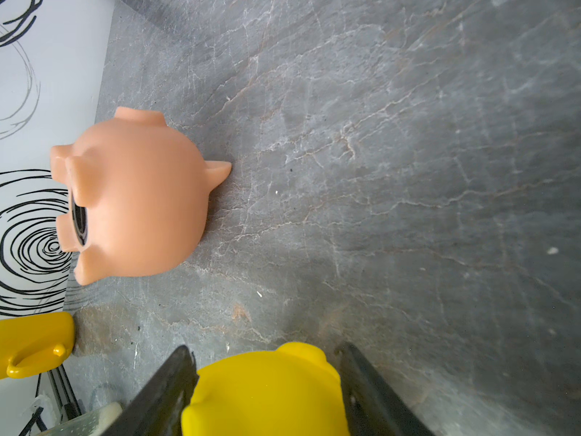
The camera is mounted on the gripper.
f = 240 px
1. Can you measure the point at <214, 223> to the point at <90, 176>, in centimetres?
10 centimetres
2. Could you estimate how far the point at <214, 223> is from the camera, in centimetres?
22 centimetres
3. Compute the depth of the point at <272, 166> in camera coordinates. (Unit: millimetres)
185 millimetres
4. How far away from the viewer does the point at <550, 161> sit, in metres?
0.11 metres
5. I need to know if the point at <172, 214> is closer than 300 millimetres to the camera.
yes
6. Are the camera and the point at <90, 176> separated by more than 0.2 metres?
no
